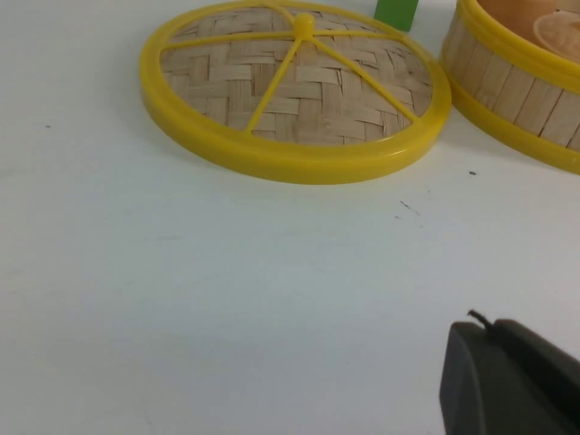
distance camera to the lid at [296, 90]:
0.348 m
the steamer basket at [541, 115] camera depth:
0.365 m
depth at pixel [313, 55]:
0.368 m
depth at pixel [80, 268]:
0.262 m
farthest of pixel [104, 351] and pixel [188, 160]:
pixel [188, 160]
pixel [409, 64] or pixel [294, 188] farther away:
pixel [409, 64]
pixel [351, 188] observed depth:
0.333 m
